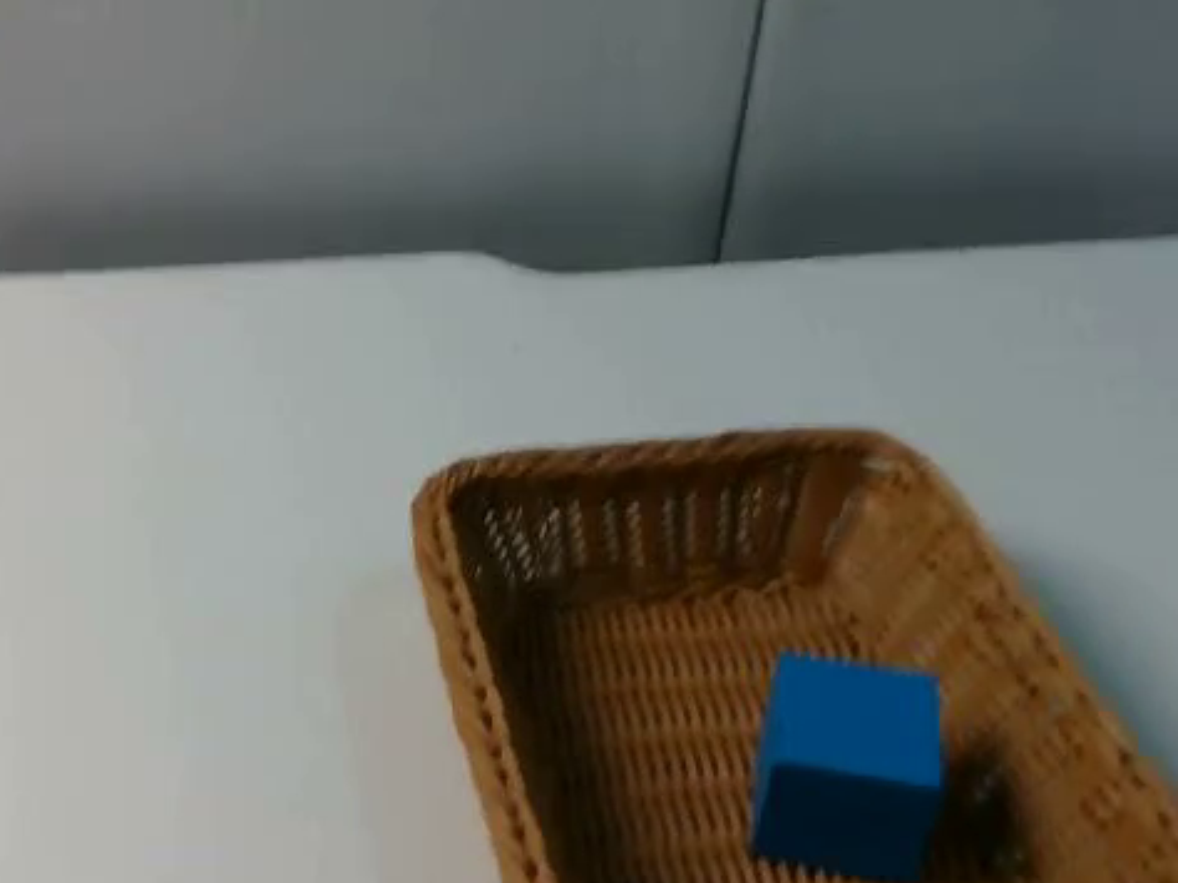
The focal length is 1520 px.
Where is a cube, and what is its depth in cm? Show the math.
Location: (846, 762)
Edge pixels: (837, 873), (866, 666)
Size in the image = sqrt((866 - 837)**2 + (873 - 666)**2) = 209 px
Physical size ~ 6.7 cm
Depth = focal length * physical size / size in the image = 1520 * 6.7 / 209 = 48.7 cm
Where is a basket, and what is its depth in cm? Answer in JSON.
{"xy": [463, 672], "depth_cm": 48.9}
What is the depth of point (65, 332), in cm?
74.3
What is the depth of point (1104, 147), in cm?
84.8
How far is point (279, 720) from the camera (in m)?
0.556
